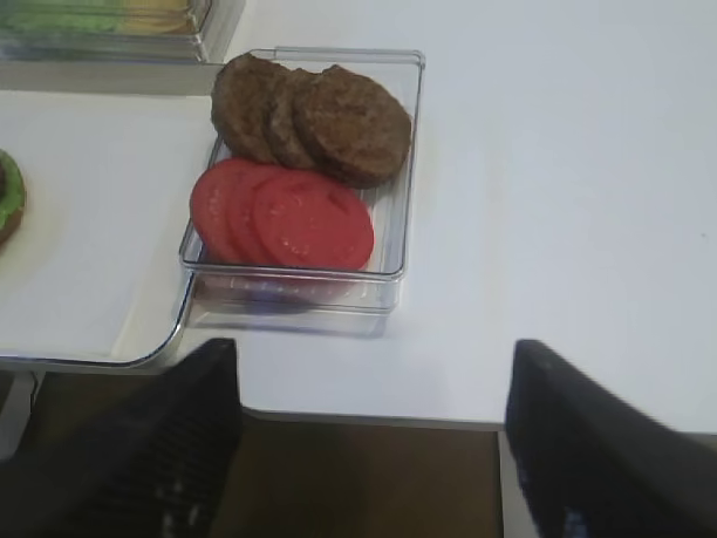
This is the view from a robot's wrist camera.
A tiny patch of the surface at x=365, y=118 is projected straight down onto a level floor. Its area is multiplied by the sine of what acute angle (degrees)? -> 66
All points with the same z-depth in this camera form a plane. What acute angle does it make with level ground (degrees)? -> 31
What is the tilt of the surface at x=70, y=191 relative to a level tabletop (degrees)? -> 0
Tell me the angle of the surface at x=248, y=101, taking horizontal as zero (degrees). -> 45
